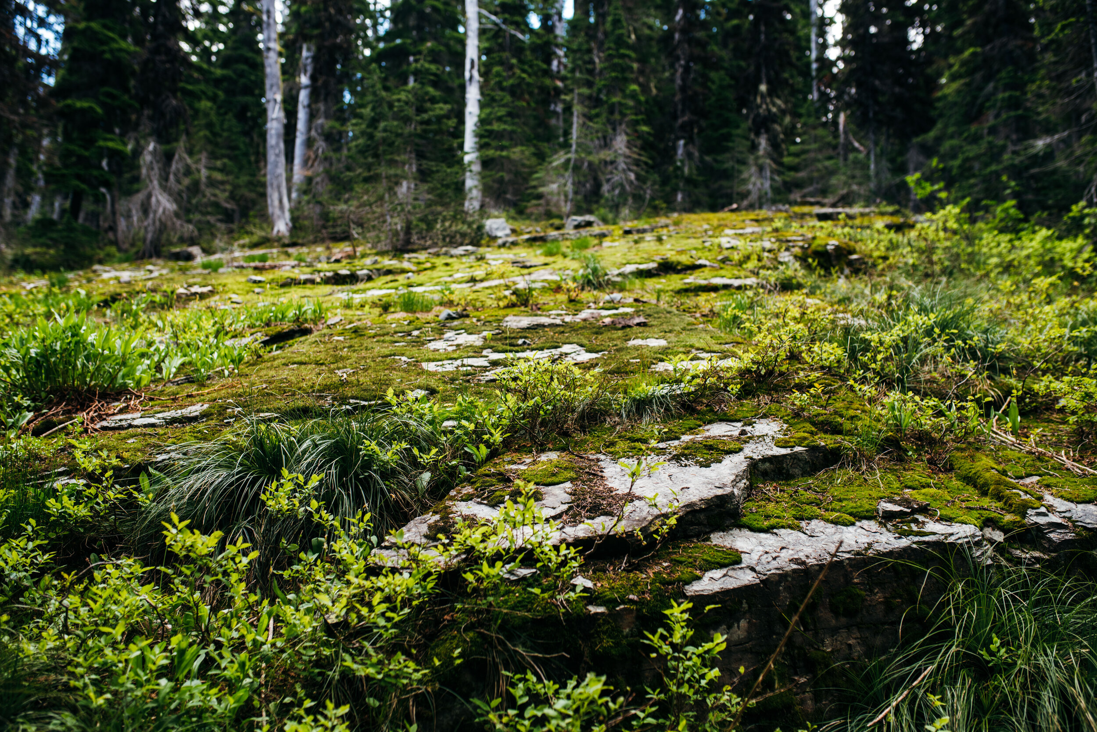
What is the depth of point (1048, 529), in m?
1.956
